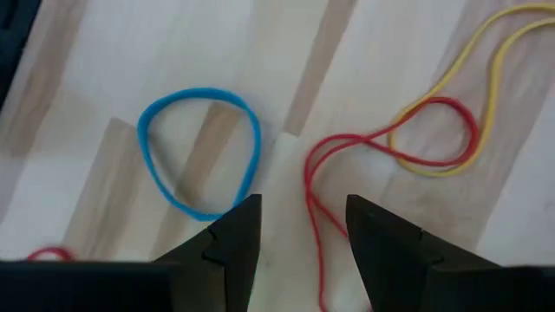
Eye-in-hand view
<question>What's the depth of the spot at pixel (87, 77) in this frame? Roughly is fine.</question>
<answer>roughly 5 in</answer>
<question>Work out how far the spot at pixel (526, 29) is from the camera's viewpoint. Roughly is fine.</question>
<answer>roughly 5 in</answer>
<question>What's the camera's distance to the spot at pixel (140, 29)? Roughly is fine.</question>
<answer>roughly 5 in</answer>
